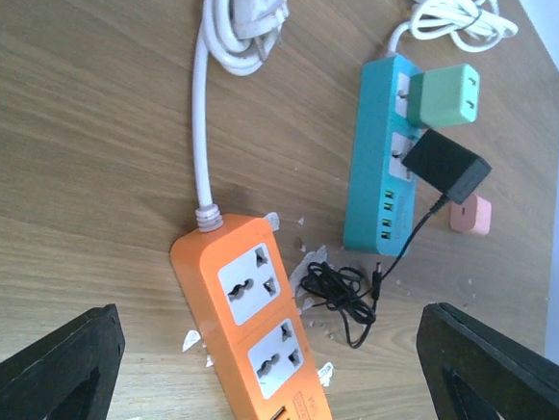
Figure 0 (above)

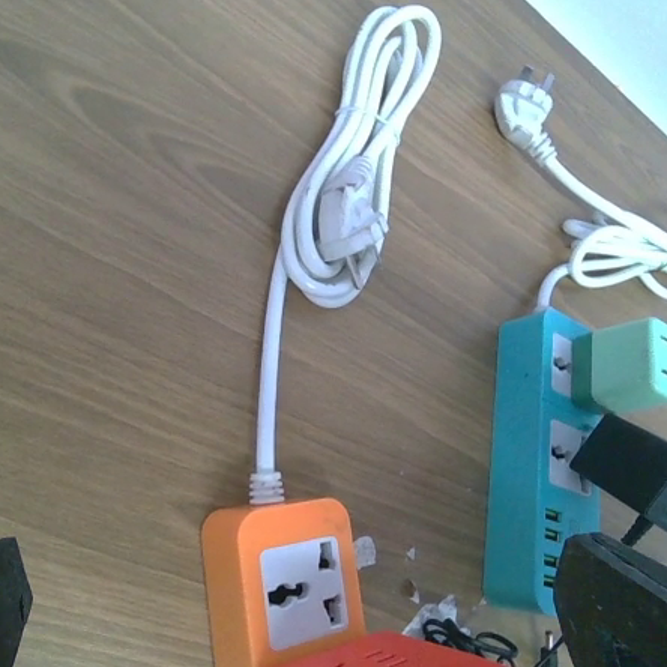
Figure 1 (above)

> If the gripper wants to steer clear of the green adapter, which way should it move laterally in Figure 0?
left
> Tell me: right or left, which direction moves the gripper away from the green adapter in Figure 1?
left
